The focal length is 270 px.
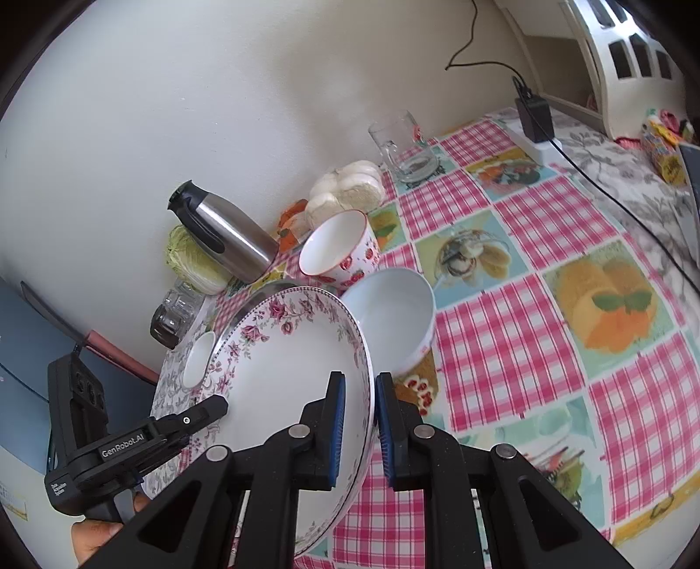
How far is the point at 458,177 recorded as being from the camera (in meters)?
0.359

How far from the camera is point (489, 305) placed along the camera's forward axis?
23.7 centimetres

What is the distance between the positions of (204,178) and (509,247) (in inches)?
26.94

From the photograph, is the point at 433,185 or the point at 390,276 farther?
the point at 433,185

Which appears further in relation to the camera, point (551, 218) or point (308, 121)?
point (308, 121)

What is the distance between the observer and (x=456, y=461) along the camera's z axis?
61 mm

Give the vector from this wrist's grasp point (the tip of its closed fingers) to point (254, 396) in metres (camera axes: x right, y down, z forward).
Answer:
(-0.078, 0.031, 0.061)

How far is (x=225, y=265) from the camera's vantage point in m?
0.542

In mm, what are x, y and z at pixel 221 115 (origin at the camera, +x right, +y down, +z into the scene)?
(-303, -438, 437)

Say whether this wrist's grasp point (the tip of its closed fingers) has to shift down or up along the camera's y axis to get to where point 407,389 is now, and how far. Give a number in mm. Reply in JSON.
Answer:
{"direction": "down", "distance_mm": 40}

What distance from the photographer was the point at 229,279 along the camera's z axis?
65.1 centimetres

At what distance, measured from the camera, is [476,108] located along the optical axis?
44.1 cm

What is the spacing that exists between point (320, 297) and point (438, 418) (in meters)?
0.145

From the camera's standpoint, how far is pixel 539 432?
15.4 cm

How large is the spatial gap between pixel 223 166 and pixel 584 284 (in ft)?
2.378

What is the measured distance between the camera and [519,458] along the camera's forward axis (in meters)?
0.058

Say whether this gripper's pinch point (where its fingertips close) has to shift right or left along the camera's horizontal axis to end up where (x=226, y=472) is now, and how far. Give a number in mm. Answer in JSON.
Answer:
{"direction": "left", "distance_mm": 36}

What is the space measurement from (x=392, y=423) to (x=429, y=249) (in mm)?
277

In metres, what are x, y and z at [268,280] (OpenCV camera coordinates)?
(-0.176, -0.057, 0.528)

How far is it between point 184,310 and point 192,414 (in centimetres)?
61.9

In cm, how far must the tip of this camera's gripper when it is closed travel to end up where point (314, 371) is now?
4.7

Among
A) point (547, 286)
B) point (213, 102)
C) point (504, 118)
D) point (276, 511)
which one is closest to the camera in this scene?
point (276, 511)

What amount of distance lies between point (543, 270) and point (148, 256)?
1.047m

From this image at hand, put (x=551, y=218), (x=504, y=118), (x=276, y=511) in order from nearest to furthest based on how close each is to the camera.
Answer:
(x=276, y=511) < (x=551, y=218) < (x=504, y=118)

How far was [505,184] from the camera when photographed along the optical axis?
295 mm

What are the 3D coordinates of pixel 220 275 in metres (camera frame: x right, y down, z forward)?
(-0.338, -0.084, 0.616)

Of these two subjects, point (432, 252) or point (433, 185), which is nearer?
point (432, 252)
